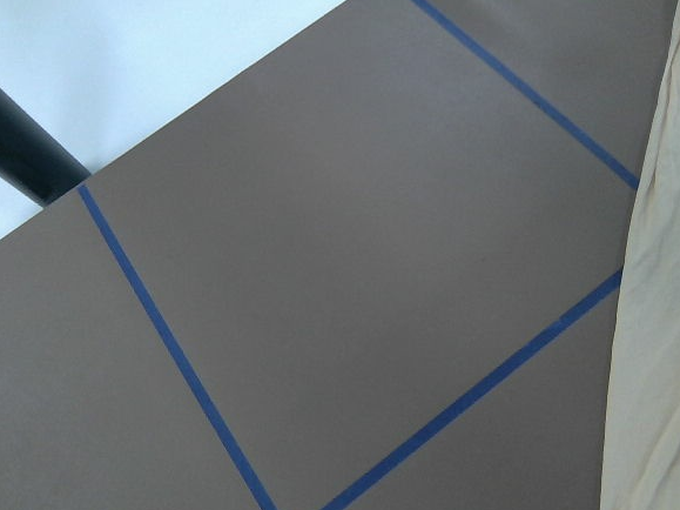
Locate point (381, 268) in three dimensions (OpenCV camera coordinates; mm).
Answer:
(36, 12, 477)

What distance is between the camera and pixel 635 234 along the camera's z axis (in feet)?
1.485

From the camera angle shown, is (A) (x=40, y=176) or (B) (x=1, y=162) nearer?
(B) (x=1, y=162)

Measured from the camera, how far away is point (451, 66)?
1.801ft

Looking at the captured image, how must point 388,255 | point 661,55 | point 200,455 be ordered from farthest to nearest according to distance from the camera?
point 661,55 > point 388,255 > point 200,455

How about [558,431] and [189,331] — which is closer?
[558,431]

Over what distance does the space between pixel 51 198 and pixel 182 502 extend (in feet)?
1.315

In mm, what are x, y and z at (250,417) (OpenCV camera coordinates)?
(-73, 133, 444)

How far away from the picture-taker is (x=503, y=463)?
40.2 cm

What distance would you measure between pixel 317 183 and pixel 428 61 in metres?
0.171

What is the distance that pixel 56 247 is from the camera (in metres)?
0.538

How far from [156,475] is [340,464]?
0.150m

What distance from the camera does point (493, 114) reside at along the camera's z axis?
520 millimetres

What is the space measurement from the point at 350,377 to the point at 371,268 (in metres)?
0.097

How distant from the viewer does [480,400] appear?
422 mm

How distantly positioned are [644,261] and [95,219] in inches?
19.76

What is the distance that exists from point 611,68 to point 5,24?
857 millimetres

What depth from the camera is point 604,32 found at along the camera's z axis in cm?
53.7

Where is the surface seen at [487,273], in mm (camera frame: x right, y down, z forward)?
(124, 15, 461)

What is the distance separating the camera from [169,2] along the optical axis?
80.2 centimetres

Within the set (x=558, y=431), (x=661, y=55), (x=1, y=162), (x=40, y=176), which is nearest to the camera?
(x=558, y=431)

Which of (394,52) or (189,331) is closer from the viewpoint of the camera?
(189,331)

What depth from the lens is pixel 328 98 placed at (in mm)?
558
